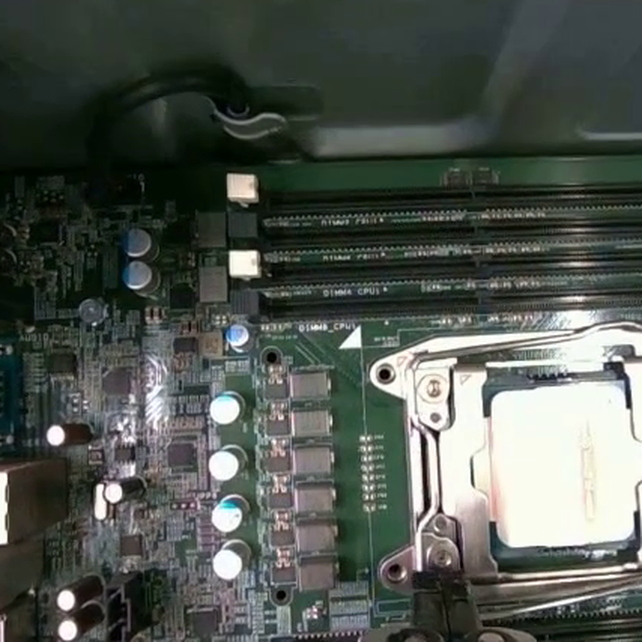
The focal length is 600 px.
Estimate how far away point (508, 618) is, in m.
0.17
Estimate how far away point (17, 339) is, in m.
0.17
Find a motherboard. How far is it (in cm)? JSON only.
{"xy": [575, 382], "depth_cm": 16.7}
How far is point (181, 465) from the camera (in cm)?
16.5
